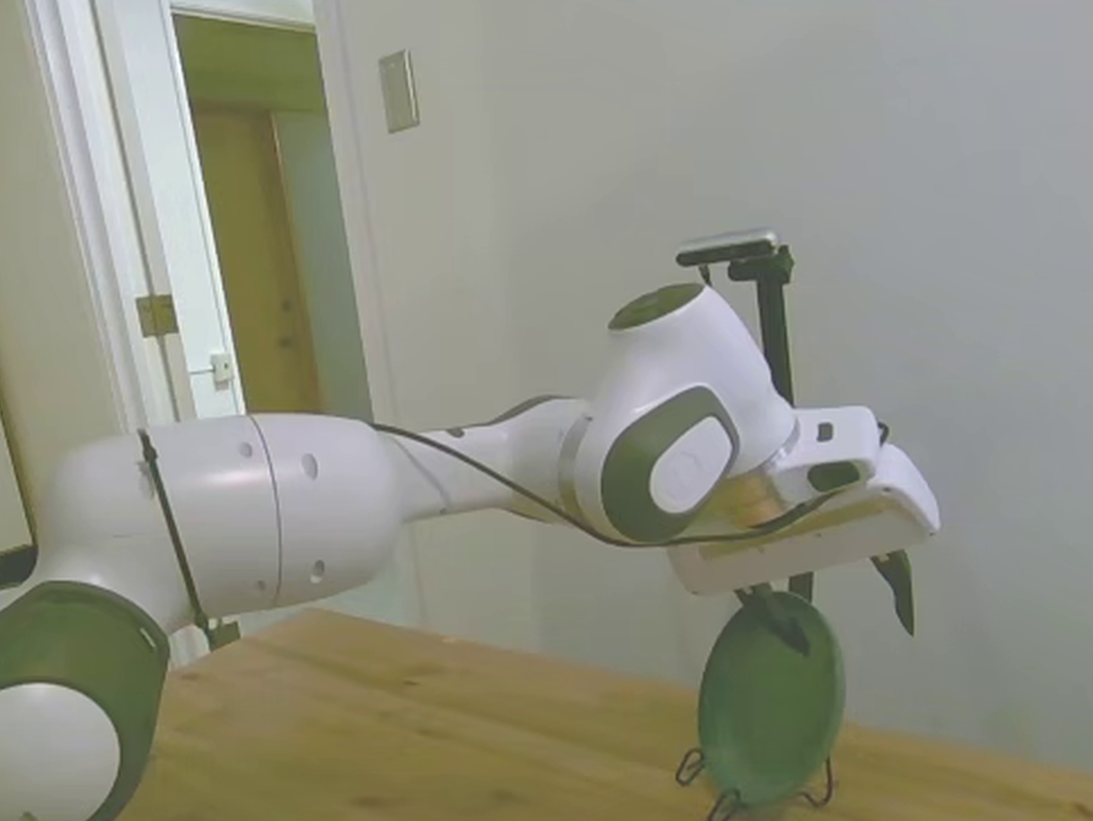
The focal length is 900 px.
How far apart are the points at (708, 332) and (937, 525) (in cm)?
21.8
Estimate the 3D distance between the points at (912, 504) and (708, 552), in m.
0.153
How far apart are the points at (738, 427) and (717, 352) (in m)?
0.054
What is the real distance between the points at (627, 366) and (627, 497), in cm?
8.8
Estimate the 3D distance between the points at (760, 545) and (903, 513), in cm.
10.2
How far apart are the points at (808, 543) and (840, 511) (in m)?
0.037
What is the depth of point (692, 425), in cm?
56.3
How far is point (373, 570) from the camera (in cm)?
50.0
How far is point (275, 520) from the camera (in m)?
0.452
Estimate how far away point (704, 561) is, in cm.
71.9
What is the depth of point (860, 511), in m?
0.642
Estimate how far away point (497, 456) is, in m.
0.655
